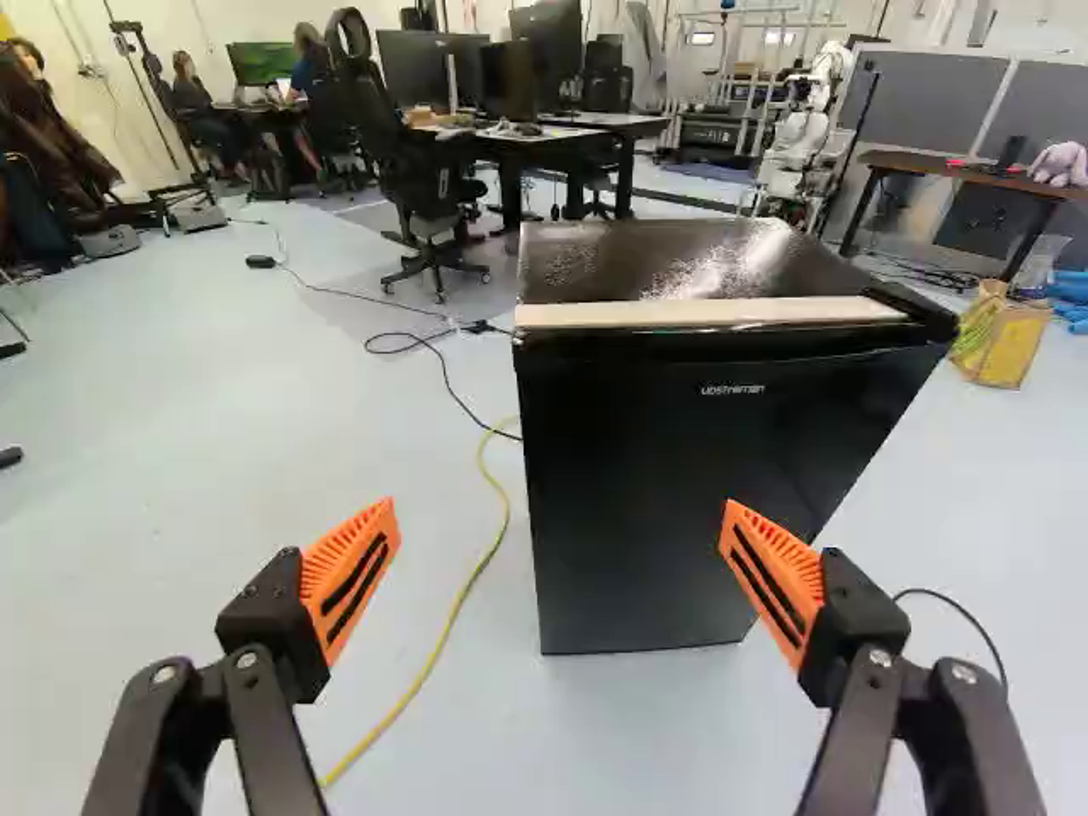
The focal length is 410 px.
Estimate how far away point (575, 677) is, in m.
0.853
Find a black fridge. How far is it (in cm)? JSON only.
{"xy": [704, 364], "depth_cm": 41.2}
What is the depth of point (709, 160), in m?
5.198
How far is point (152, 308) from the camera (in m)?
2.277
